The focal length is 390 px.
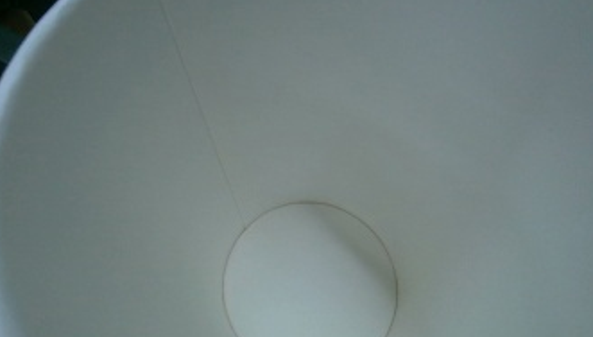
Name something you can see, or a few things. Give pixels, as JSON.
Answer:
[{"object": "paper cup", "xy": [402, 133]}]

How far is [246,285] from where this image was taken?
13.2cm

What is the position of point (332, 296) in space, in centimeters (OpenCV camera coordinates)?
(1.2, 4.3, 13.3)

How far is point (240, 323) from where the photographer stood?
0.13 m

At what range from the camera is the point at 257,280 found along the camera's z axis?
0.13 m

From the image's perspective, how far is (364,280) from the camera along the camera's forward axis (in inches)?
5.30

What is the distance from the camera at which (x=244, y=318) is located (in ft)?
0.42

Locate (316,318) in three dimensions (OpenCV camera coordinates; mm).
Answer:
(6, 50, 130)

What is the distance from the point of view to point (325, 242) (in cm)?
13.9

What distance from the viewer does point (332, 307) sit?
0.13m

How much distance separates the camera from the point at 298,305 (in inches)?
5.16

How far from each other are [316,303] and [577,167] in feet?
0.29
